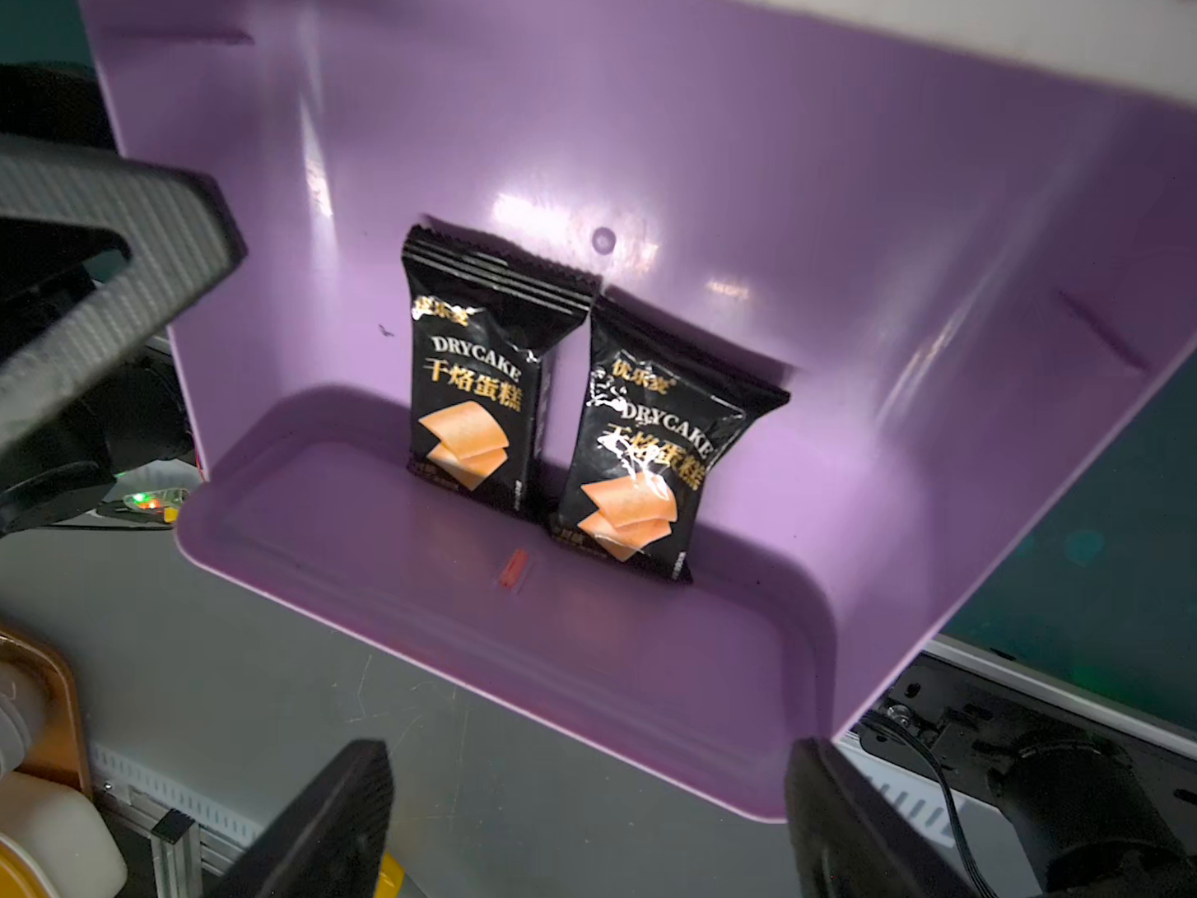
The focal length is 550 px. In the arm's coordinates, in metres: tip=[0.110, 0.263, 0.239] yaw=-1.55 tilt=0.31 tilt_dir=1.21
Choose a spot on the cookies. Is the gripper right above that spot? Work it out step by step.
Cookies: at (649, 462)
Spot straight below the gripper: (667, 508)
Gap right in the picture ≈ -0.008 m
Gap up in the picture ≈ 0.017 m
Picture right, in the arm's axes = (cos(yaw), sin(yaw)) = (cos(-1.55), sin(-1.55)) = (0.021, -1.000)
Picture up, in the arm's axes = (-sin(yaw), cos(yaw)) = (1.000, 0.021)
Move = gap right × picture right + gap up × picture up = -0.008 × (0.021, -1.000) + 0.017 × (1.000, 0.021) = (0.017, 0.008) m
Target = tip + move = (0.110, 0.263) + (0.017, 0.008) = (0.127, 0.271) m
Length of the move = √(0.017² + 0.008²) = 0.019 m
Lined up (within 0.02 m)? 0.019 < 0.02, so yes
